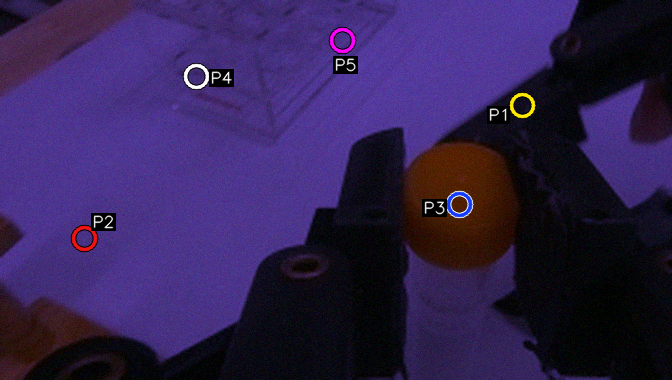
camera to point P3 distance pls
8.2 centimeters

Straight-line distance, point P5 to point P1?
27.5 centimeters

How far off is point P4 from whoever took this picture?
37.1 centimeters

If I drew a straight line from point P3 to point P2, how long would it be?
25.8 centimeters

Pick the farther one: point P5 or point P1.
point P5

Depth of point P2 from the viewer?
29.7 centimeters

